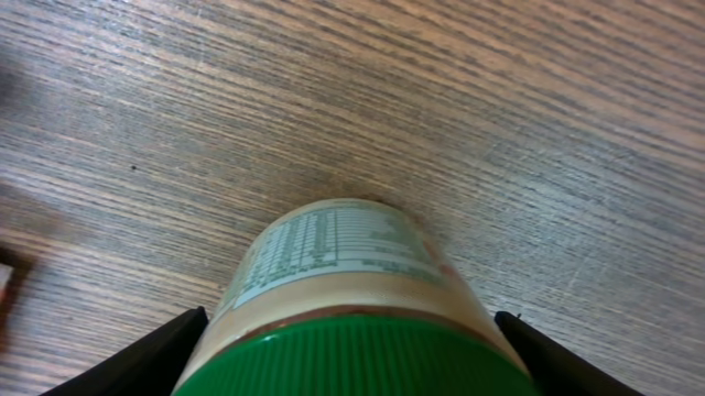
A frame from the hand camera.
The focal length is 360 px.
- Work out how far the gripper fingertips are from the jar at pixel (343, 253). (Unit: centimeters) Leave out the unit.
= 3
